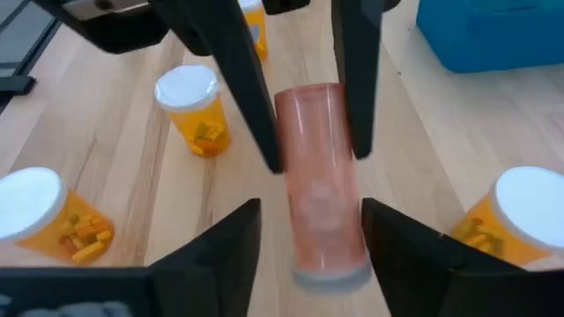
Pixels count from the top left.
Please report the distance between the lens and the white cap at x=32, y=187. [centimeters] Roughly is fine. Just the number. 16
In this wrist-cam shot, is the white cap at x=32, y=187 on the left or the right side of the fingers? left
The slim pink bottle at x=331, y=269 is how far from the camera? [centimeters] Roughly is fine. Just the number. 9
